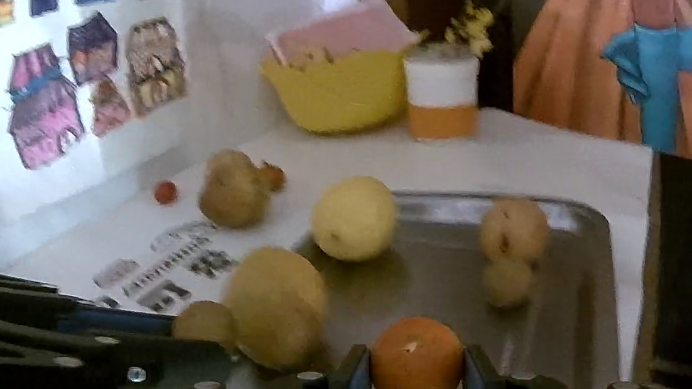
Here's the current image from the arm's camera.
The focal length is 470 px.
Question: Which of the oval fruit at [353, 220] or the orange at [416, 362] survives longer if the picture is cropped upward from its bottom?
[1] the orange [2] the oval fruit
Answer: [2] the oval fruit

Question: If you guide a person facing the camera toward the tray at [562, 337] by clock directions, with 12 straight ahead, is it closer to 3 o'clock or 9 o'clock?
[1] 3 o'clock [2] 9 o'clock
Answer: [2] 9 o'clock

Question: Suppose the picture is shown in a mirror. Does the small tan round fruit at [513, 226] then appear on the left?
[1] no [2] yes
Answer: [2] yes

